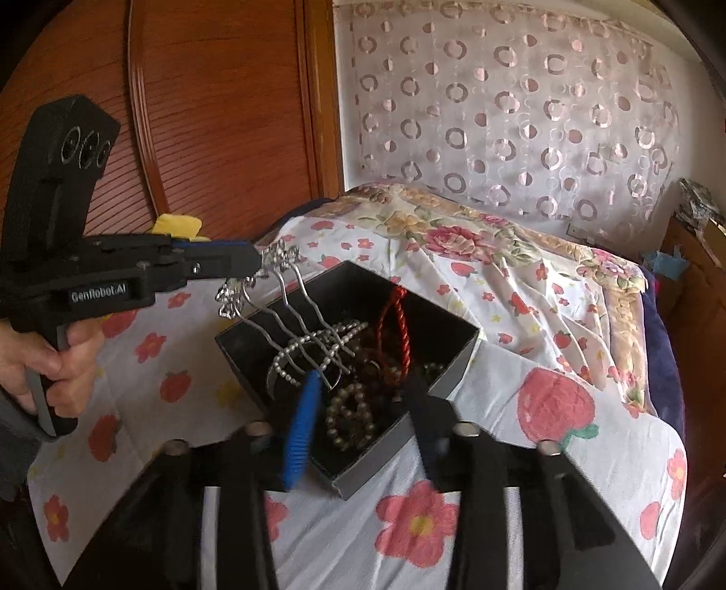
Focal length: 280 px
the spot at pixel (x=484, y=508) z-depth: 1.7 inches
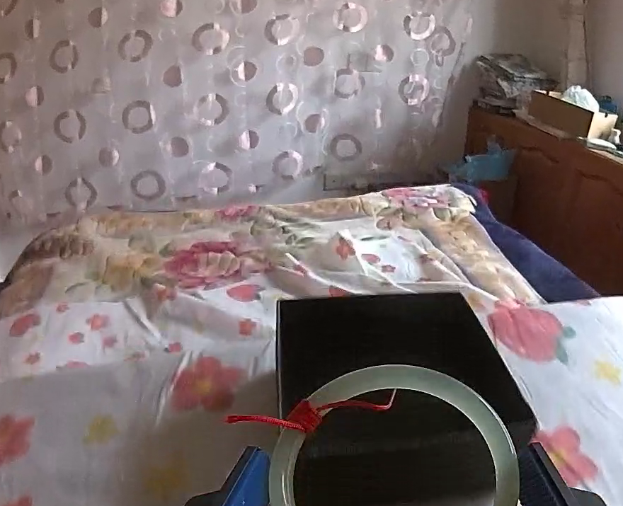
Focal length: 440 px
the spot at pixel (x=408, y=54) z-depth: 73.8 inches
